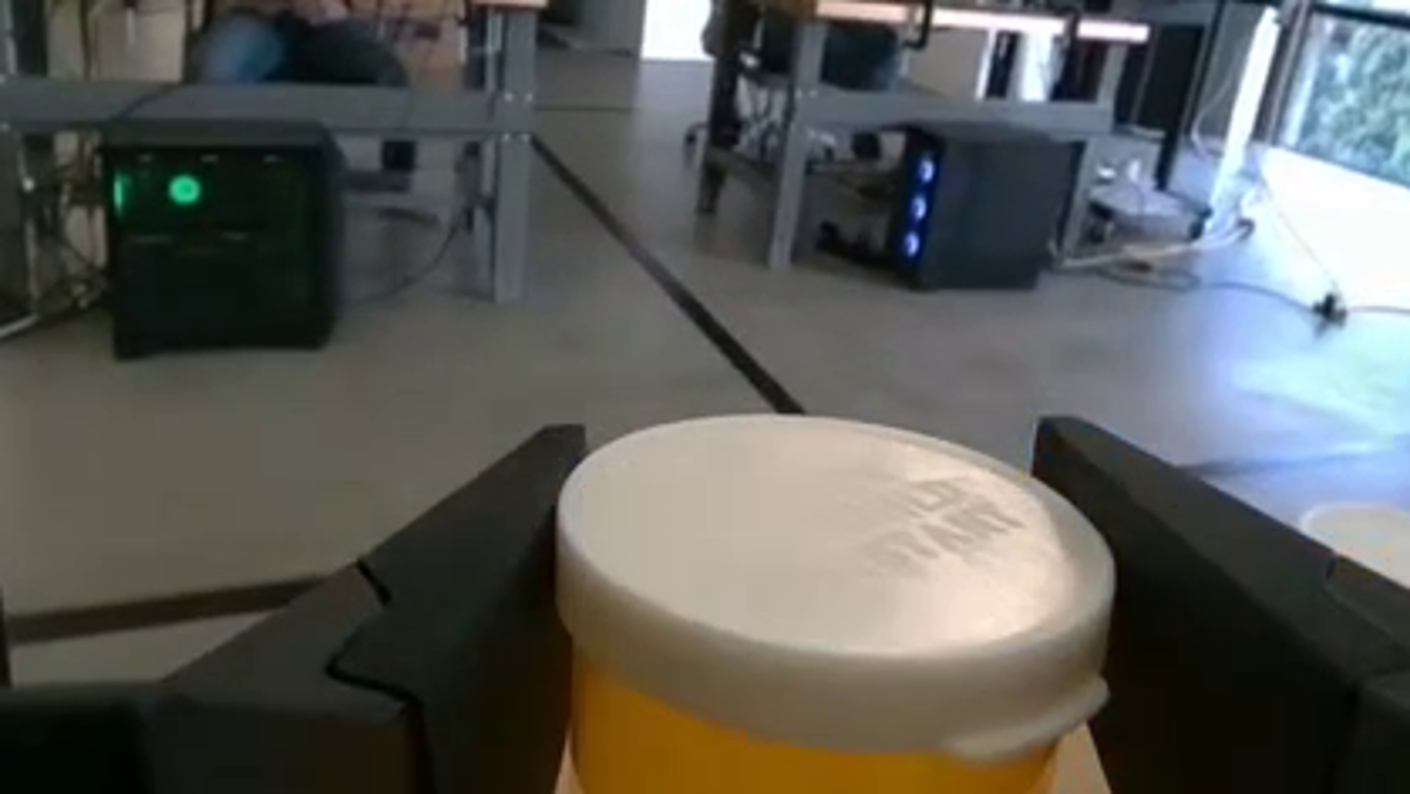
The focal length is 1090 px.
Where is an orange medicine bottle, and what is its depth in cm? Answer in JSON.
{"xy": [829, 681], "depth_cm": 6.7}
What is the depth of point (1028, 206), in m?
3.245
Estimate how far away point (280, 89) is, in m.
2.577
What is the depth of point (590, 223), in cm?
346.8
